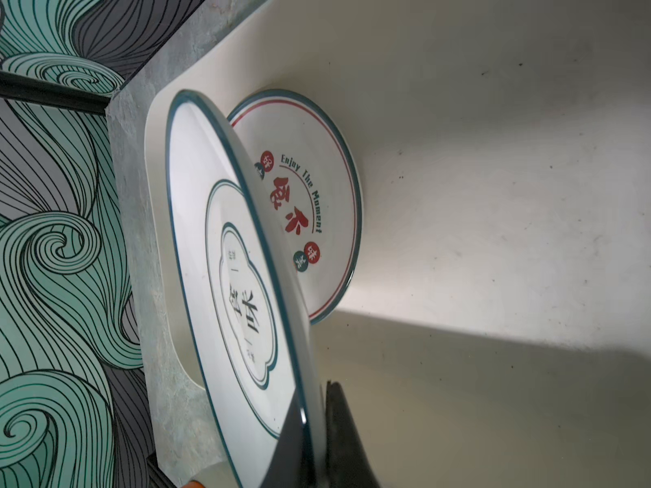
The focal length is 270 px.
The picture puts point (x=395, y=41) at a depth of 18.1 cm.
Point (x=477, y=106) lies at roughly 16.0 cm from the camera.
Point (x=241, y=269) is at a depth of 15.2 cm.
The direct distance between point (x=395, y=41) and point (x=248, y=180) works out to 16.6 cm.
The estimated distance from point (x=169, y=389) to point (x=376, y=76) is 57.5 cm.
Between point (x=169, y=389) and point (x=376, y=76), the one more in the foreground is point (x=376, y=76).
The distance of point (x=385, y=219) from point (x=241, y=269) is about 10.7 cm.
Point (x=385, y=219) has a depth from the camera of 20.2 cm.
